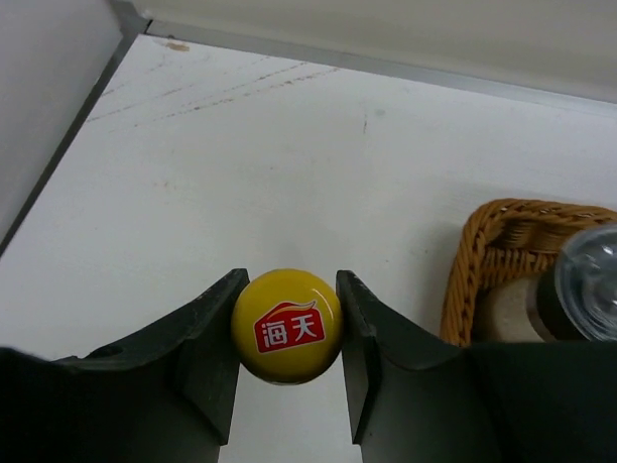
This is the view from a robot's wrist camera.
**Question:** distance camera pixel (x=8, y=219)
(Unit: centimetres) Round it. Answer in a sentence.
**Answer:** Pixel (x=8, y=219) sits about 40cm away.

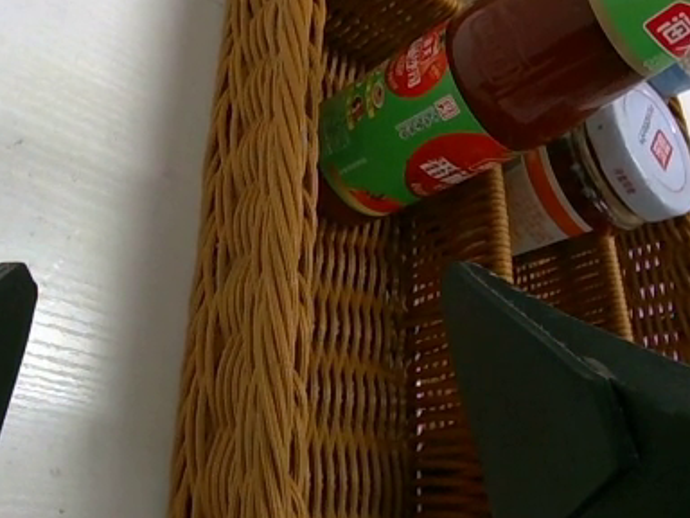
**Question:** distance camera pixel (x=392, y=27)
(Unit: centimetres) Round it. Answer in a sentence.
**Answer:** Pixel (x=392, y=27) sits about 31cm away.

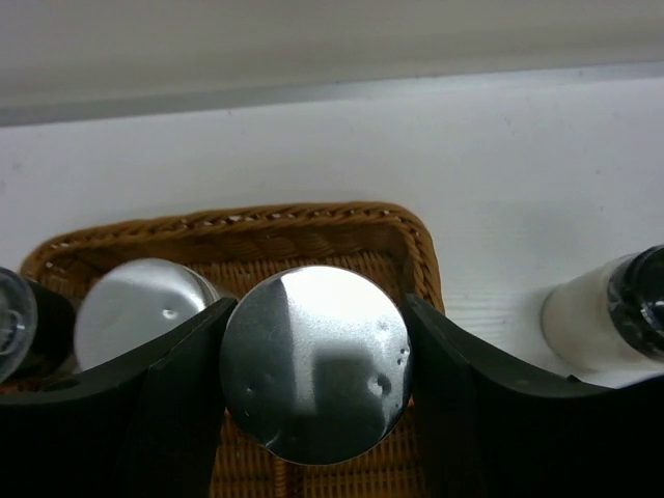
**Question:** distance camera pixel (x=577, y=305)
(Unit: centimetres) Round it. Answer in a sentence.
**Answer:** Pixel (x=577, y=305) sits about 25cm away.

